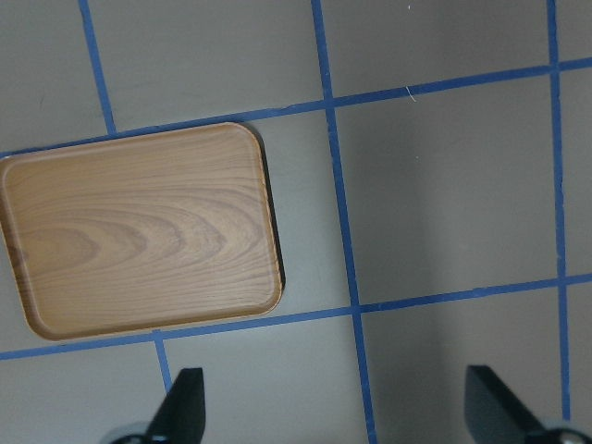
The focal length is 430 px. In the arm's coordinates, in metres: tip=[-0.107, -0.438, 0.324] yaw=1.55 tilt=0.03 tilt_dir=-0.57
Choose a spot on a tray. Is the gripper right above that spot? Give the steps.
Tray: pixel (144, 231)
Spot straight below the gripper: (316, 232)
Gap right in the picture ≈ -0.198 m
Gap up in the picture ≈ 0.006 m
Picture right, in the arm's axes = (cos(yaw), sin(yaw)) = (cos(1.55), sin(1.55)) = (0.021, 1.000)
Picture up, in the arm's axes = (-sin(yaw), cos(yaw)) = (-1.000, 0.021)
Move = gap right · picture right + gap up · picture up = -0.198 · (0.021, 1.000) + 0.006 · (-1.000, 0.021) = (-0.010, -0.198) m
Goal = tip + move = (-0.107, -0.438) + (-0.010, -0.198) = (-0.117, -0.636) m
Length of the move = √((-0.010)² + (-0.198)²) = 0.198 m
Lined up (within 0.02 m)? 0.198 ≥ 0.02, so no
